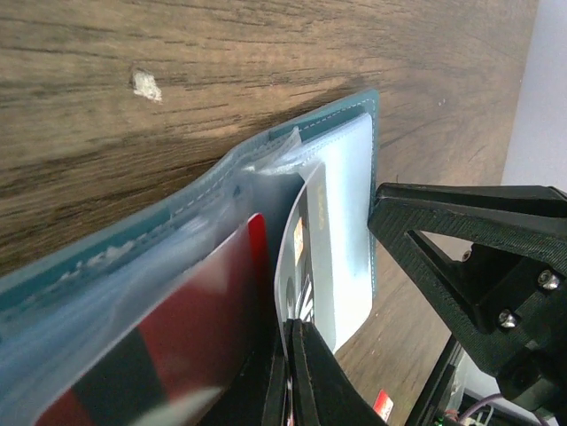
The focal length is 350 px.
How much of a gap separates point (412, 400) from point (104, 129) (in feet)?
1.279

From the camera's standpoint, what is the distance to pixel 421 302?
0.283 meters

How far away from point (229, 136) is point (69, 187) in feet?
0.128

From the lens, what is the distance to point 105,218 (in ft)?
0.223

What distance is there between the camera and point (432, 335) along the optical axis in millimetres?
356

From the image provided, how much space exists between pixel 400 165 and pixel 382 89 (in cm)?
4.8

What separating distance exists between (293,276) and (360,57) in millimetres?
85

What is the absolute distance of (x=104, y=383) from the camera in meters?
0.064

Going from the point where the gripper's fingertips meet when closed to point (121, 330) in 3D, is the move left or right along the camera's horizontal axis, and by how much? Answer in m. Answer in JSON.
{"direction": "left", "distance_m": 0.032}

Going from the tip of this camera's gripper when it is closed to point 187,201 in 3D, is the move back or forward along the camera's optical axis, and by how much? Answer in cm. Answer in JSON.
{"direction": "back", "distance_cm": 1.7}

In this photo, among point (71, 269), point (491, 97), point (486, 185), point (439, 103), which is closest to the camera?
point (71, 269)

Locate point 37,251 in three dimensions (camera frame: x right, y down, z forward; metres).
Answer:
(-0.043, 0.006, 0.060)

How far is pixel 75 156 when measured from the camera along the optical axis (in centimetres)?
6.1

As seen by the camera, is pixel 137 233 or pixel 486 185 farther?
pixel 486 185

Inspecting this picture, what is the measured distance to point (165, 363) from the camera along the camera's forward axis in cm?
7.4

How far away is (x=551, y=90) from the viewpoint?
47.8cm

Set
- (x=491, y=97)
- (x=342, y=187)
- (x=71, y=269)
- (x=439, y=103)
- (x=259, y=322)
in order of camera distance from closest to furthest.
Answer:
(x=71, y=269) → (x=259, y=322) → (x=342, y=187) → (x=439, y=103) → (x=491, y=97)

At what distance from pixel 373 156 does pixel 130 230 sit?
0.325ft

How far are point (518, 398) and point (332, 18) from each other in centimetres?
14.7

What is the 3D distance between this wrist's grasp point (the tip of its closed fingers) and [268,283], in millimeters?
17

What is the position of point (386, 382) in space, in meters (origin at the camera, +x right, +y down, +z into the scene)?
(0.074, 0.124, 0.257)

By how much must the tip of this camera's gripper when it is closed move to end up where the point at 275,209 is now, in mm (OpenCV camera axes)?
(-4, -37, 1)

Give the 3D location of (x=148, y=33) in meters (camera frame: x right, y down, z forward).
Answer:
(-0.027, -0.035, 0.066)

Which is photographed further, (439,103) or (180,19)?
(439,103)

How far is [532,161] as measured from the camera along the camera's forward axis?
1.701 ft

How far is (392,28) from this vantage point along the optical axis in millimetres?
144

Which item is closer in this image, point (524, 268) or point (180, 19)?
point (180, 19)
